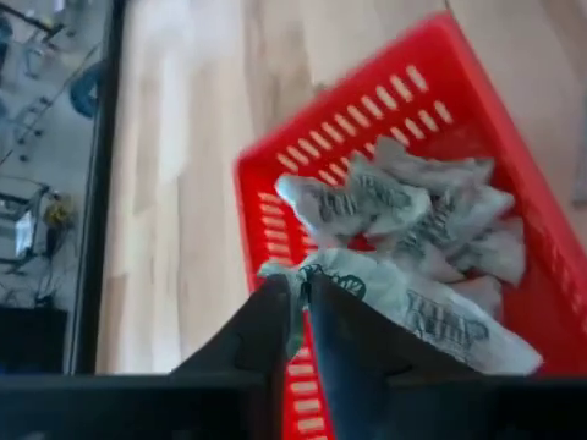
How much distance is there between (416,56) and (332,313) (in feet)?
0.377

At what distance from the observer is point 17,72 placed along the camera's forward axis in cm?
429.3

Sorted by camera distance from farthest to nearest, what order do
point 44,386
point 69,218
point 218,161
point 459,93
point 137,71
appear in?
point 69,218 → point 137,71 → point 218,161 → point 459,93 → point 44,386

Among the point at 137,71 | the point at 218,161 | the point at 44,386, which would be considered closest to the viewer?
the point at 44,386

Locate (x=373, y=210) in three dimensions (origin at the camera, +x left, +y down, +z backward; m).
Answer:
(-0.035, -0.004, -0.182)

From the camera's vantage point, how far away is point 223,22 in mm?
347

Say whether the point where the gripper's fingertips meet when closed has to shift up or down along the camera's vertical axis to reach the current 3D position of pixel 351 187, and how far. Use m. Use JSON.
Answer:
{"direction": "up", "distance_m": 0.035}

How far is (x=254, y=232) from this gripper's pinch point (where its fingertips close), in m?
0.080

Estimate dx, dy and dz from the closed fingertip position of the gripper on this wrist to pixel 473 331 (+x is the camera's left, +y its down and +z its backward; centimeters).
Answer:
(-6.2, 2.0, -3.5)

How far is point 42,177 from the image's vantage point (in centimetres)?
347.0

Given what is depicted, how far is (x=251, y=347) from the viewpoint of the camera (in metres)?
0.065

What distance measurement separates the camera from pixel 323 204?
0.181 metres

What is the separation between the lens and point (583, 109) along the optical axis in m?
0.160

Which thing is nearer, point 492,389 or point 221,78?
point 492,389

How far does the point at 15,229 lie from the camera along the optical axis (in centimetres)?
328.6

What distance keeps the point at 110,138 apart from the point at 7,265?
3.494 m

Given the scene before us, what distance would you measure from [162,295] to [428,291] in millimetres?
222

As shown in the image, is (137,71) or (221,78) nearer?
(221,78)

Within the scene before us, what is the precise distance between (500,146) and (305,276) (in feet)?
0.262

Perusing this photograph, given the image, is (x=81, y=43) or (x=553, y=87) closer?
(x=553, y=87)

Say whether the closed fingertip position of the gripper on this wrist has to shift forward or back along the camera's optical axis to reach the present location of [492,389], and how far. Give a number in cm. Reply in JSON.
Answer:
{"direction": "back", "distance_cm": 7.4}

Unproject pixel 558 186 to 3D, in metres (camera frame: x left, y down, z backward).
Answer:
(-0.101, -0.013, -0.160)

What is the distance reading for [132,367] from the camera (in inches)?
12.11

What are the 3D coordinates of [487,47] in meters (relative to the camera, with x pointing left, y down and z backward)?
(-0.089, -0.080, -0.190)

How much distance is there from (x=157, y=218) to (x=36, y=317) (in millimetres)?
2569

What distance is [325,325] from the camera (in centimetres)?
8.6

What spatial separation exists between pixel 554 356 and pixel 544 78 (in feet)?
0.362
